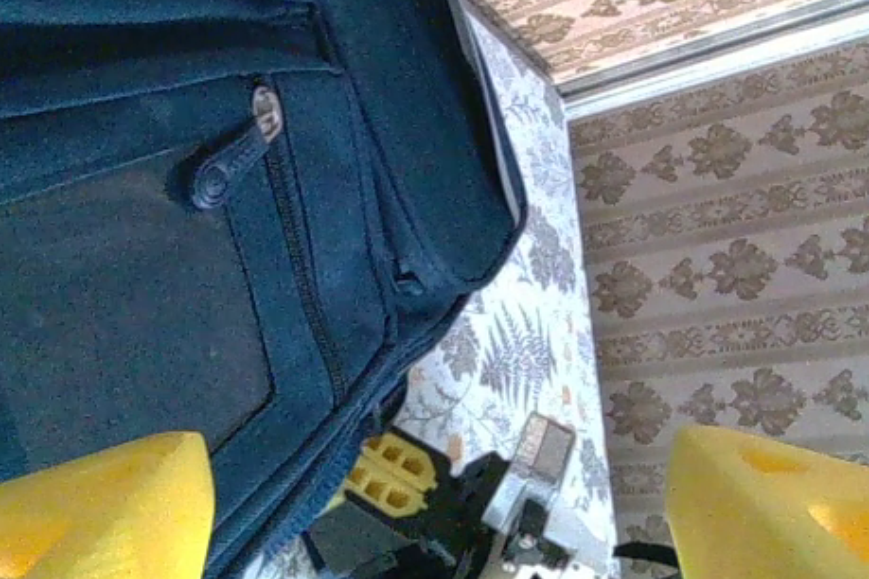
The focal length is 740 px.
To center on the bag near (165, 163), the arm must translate left.
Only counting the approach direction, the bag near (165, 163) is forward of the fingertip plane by 103 millimetres.
